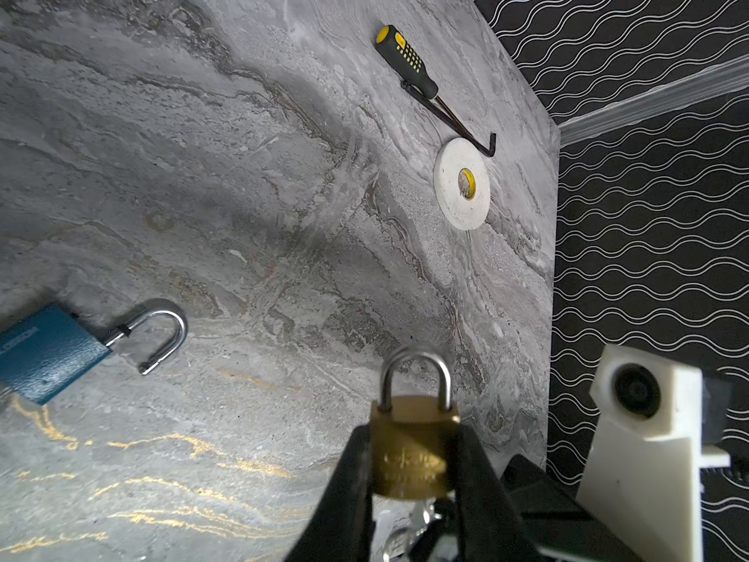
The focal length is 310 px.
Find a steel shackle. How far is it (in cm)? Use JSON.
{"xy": [159, 307], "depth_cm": 20.1}
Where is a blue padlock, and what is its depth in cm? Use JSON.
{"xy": [44, 352], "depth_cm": 16.1}
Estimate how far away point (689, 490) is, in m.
0.122
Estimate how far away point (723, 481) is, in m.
0.448
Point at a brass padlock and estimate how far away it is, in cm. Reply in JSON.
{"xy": [412, 422], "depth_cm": 8.3}
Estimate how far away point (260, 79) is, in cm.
25.9
